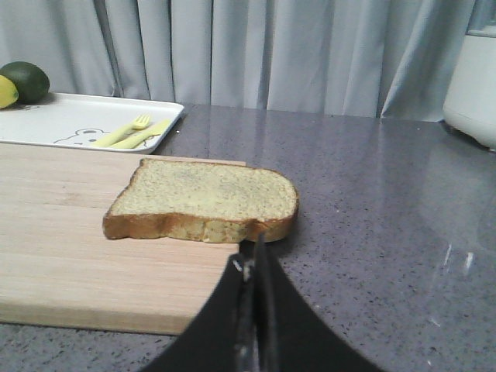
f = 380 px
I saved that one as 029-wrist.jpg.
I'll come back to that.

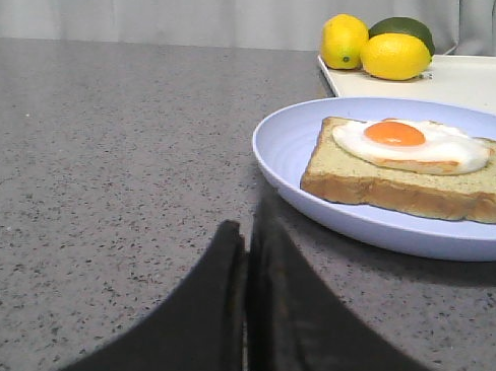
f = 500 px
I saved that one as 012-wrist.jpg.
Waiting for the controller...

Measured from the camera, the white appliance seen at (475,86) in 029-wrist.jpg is 22.3 in away.
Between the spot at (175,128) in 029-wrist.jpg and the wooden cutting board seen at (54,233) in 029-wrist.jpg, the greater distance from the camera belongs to the spot at (175,128) in 029-wrist.jpg.
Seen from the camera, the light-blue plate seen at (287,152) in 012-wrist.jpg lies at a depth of 14.4 in.
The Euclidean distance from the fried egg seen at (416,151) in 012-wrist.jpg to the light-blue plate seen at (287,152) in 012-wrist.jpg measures 3.7 in.
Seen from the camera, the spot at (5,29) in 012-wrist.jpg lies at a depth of 29.2 in.
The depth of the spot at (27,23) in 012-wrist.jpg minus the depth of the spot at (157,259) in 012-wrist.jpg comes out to 18.5 in.
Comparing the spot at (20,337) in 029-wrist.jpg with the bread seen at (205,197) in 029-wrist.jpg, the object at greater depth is the bread seen at (205,197) in 029-wrist.jpg.
